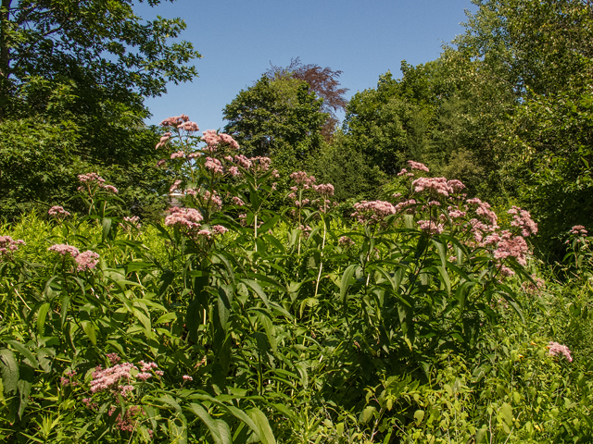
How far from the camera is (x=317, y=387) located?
1943 millimetres

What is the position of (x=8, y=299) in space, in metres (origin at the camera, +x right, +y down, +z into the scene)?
(-1.46, 0.39, 1.83)

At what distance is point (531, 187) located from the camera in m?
6.82

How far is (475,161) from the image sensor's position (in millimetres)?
18516

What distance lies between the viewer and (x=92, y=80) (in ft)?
32.8

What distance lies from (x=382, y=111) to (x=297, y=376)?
19.7 metres

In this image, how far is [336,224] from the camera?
4.47 meters

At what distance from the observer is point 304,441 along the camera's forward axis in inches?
58.4

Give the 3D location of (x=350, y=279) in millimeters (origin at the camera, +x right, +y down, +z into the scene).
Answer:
(251, 269, 1673)

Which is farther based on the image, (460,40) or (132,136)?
(460,40)

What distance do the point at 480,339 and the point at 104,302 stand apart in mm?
1964

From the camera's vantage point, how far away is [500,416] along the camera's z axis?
135 centimetres

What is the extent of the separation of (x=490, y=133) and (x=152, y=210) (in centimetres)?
1410

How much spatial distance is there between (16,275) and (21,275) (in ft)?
0.48

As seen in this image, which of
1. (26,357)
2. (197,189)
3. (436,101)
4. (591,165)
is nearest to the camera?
(26,357)

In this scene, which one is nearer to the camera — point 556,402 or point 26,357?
point 26,357

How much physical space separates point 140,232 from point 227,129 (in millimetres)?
18122

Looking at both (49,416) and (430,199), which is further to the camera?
(430,199)

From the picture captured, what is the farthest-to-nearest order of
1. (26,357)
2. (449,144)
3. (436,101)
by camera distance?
(436,101)
(449,144)
(26,357)

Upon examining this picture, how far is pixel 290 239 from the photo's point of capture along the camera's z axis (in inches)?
101

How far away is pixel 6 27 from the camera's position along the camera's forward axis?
846 centimetres

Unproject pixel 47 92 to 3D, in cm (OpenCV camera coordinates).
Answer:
(-613, -321, 888)

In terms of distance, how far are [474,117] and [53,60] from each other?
17492 millimetres
